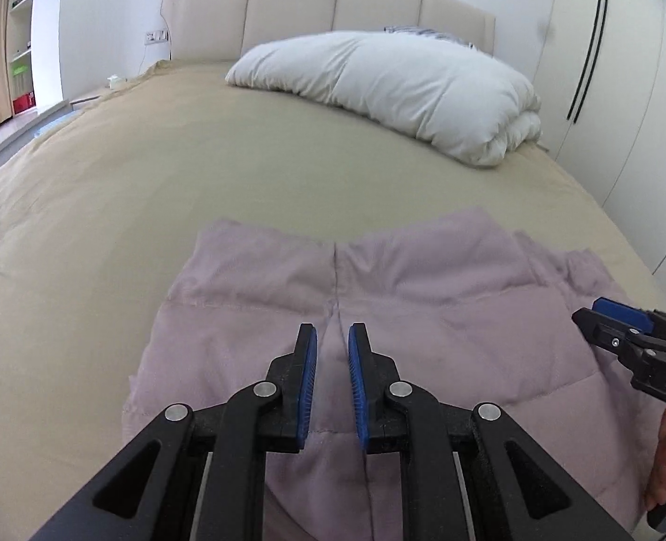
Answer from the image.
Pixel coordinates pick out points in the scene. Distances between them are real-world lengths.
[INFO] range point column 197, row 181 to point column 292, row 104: 43.5 centimetres
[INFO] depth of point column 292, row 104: 63.5 centimetres
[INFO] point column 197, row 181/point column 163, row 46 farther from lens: point column 163, row 46
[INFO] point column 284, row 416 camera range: 7.2 centimetres
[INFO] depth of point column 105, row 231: 24.2 centimetres
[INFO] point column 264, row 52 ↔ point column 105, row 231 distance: 70.9 centimetres
